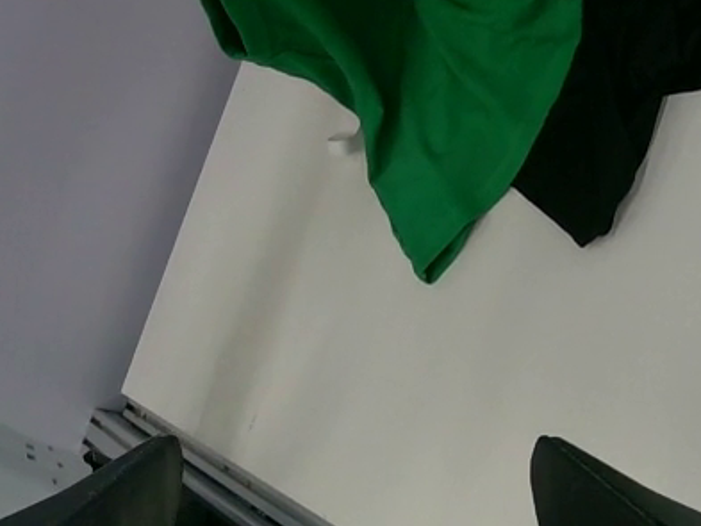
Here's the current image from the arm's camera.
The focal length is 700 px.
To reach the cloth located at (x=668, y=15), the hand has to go right.
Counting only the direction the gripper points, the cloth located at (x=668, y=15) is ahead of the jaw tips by 36.0 centimetres.
